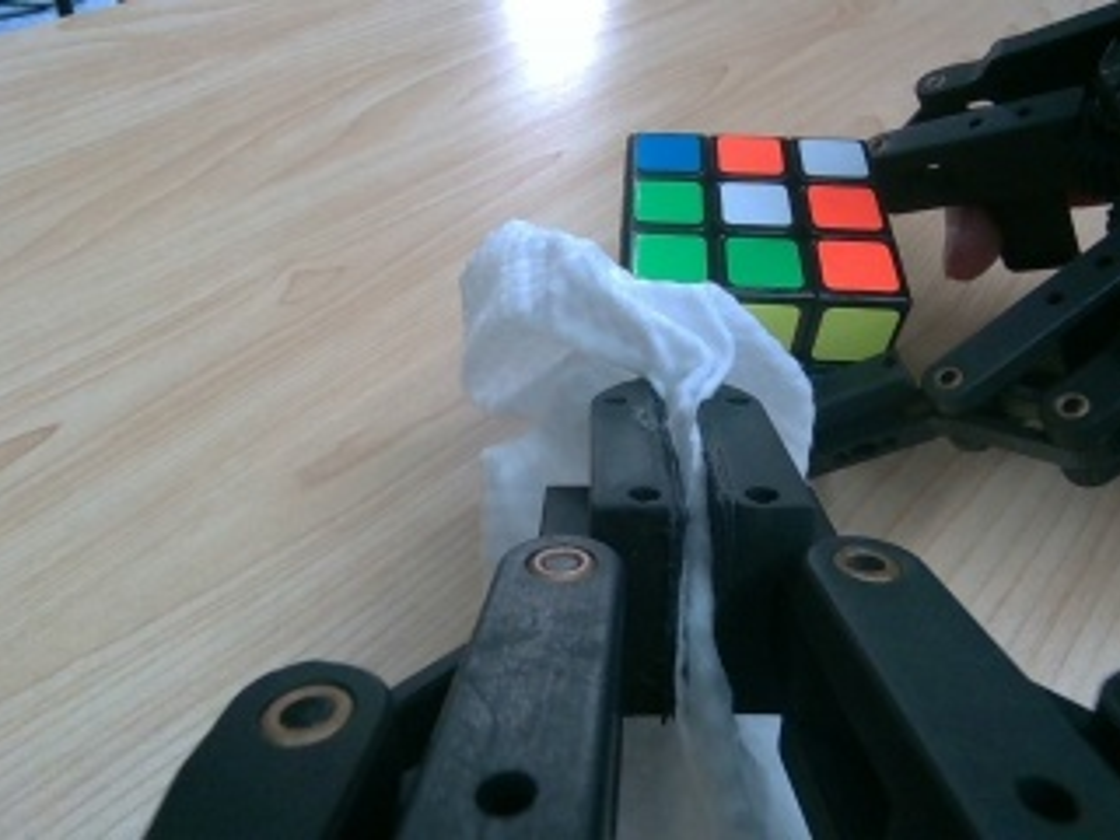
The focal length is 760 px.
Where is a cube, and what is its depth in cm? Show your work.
Position in the image: (754, 218)
Opposite edges: (624, 244), (893, 254)
Size in pixels = sqrt((893 - 624)**2 + (254 - 244)**2) = 269 px
Physical size ~ 5.4 cm
Depth = focal length * physical size / size in pixels = 760 * 5.4 / 269 = 15.3 cm
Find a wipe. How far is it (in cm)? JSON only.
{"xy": [575, 327], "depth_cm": 10.7}
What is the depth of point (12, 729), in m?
0.142
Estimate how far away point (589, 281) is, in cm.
10.1
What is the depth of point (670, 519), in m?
0.080
